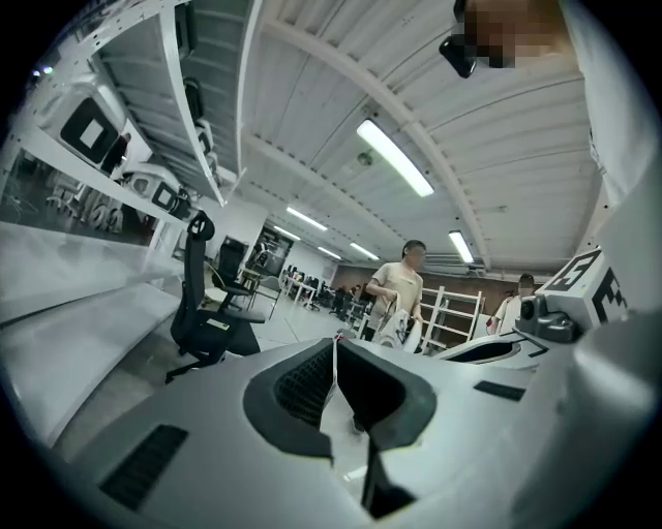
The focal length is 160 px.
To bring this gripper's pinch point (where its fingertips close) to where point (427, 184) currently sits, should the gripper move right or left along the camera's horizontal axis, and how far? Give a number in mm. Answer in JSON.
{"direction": "right", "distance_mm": 1119}

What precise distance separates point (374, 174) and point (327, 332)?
3.192 m

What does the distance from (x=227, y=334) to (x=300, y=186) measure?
336.3 cm

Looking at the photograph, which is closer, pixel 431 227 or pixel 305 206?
pixel 431 227

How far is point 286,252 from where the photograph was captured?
15.534 ft

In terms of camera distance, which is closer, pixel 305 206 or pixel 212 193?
pixel 212 193

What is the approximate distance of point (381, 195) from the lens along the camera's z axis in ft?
8.871

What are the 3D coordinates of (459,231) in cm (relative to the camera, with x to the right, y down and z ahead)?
(211.3, -51.6, 217.8)

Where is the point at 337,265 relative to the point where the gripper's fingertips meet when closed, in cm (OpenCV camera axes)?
(14.0, 2.4, 509.5)

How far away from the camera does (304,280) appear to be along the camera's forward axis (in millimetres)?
4636

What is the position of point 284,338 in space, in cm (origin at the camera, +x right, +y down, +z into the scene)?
(-74.7, 117.4, 222.5)

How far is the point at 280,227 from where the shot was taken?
15.029 feet

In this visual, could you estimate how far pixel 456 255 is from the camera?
3.385m

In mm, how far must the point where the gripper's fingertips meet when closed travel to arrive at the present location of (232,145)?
1757

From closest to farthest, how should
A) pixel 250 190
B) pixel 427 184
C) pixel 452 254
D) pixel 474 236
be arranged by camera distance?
pixel 427 184 < pixel 474 236 < pixel 452 254 < pixel 250 190

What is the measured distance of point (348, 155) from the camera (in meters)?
2.077

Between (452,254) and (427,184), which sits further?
(452,254)

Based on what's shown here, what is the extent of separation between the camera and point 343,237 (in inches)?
188.02

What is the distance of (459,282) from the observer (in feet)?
11.757

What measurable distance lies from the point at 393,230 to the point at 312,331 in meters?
3.029

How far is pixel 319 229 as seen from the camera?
464.8 centimetres

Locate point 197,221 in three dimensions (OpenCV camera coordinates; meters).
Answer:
(-0.833, -0.252, 0.764)

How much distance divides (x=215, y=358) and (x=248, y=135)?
319.6 centimetres

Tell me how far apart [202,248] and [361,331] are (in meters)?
3.003

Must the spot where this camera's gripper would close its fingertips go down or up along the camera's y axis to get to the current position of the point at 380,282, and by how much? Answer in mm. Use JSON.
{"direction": "down", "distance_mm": 132}

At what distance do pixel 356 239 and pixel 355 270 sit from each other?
3.455 feet

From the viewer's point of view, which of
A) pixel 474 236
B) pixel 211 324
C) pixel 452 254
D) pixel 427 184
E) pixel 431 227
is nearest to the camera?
pixel 211 324
